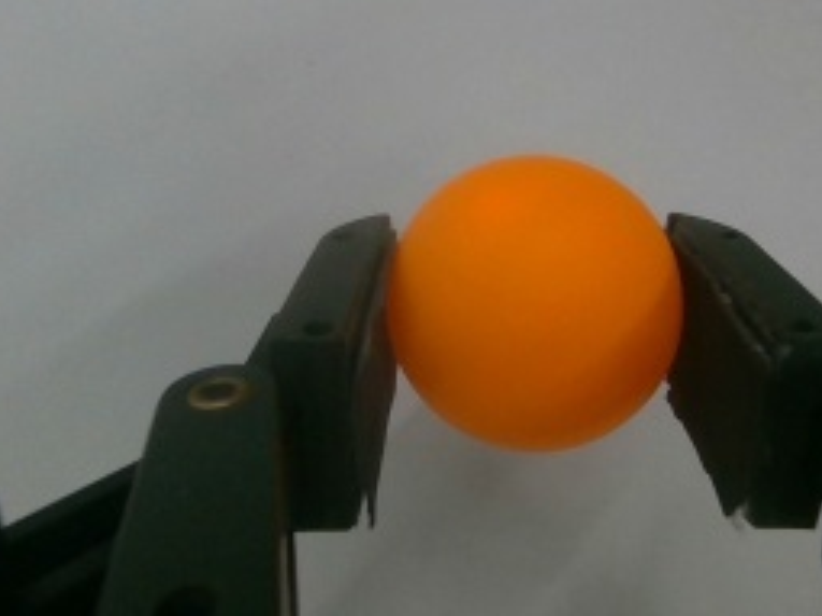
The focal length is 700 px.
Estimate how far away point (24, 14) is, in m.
0.177
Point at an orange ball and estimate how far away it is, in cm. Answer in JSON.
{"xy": [533, 304], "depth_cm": 6.9}
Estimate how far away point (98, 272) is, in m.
0.145
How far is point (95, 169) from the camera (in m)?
0.157
